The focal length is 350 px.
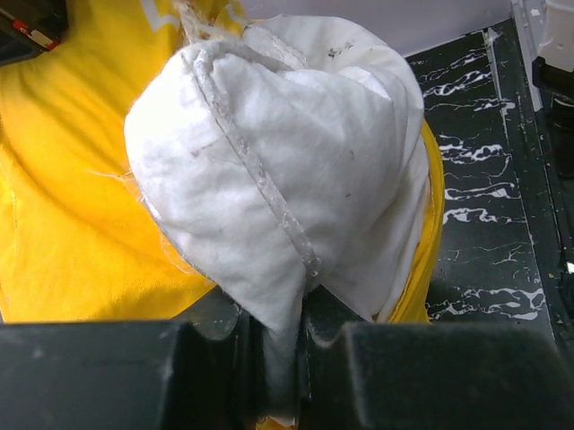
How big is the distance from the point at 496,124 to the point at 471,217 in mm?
170

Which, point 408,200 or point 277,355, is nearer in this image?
point 277,355

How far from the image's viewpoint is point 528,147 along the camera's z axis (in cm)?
52.4

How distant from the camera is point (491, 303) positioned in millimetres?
457

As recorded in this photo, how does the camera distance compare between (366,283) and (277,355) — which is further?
(366,283)

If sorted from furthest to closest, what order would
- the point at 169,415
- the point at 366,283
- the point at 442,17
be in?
the point at 442,17
the point at 366,283
the point at 169,415

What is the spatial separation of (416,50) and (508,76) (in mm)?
197

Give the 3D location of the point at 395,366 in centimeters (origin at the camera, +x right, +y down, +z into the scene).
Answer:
(1.0, 1.3, 3.1)

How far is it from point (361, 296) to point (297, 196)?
0.065 metres

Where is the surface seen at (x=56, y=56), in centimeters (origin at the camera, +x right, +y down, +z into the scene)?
(-12.5, -8.9, 19.3)

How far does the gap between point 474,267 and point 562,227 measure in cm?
11.9

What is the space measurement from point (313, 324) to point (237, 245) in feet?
0.078

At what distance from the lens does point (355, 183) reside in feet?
0.294

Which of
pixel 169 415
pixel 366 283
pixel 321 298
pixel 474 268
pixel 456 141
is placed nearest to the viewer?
pixel 169 415

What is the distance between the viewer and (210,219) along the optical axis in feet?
0.247

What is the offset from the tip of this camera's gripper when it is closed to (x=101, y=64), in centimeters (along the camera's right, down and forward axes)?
(-9.5, -10.2, 4.0)

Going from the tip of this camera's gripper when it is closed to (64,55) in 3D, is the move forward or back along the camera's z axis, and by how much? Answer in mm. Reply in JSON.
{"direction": "forward", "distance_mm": 43}

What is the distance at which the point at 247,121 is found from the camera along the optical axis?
0.072m

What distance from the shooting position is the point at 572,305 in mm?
419

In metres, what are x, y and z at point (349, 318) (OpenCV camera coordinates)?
(0.016, 0.023, 0.081)

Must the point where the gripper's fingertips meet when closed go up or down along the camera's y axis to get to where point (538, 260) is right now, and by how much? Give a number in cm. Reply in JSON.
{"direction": "down", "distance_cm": 3.8}

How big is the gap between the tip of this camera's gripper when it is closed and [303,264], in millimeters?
69

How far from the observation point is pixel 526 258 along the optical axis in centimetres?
46.0

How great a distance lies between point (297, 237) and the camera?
0.257ft

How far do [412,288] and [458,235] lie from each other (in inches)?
16.28

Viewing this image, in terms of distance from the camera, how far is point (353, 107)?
0.286 feet
